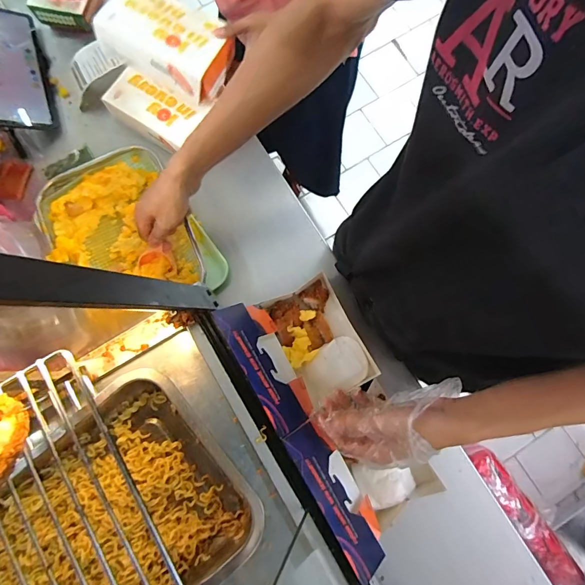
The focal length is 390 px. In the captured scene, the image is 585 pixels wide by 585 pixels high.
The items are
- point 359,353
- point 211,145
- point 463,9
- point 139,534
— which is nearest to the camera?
point 463,9

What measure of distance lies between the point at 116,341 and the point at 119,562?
0.803ft

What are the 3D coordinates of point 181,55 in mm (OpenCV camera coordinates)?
(-166, -354, 586)

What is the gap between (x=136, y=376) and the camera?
1.320ft

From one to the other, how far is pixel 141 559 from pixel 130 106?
2.154ft

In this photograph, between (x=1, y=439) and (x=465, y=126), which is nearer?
(x=465, y=126)

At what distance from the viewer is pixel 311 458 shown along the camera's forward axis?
469mm

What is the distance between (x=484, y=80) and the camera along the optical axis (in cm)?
23.2

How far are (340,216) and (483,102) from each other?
1.43m

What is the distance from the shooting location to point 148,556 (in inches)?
15.67

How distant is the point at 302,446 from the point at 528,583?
0.41 m

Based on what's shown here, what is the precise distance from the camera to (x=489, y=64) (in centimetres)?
22.6

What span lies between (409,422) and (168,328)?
31.5 centimetres

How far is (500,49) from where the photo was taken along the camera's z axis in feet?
0.70

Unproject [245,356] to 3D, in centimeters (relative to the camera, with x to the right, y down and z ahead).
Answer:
(-5.9, 8.0, 49.1)

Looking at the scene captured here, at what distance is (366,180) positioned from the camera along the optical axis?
5.433ft

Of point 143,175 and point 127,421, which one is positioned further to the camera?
point 143,175

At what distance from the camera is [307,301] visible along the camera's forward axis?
0.62m

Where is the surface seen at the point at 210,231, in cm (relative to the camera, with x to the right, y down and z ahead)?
(-16.5, -12.3, 79.5)

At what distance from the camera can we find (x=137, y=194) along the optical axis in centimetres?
68.0

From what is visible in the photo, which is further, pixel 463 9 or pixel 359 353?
pixel 359 353

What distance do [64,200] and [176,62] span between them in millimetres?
288

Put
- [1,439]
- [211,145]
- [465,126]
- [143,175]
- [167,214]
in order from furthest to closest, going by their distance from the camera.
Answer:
[143,175]
[167,214]
[211,145]
[1,439]
[465,126]
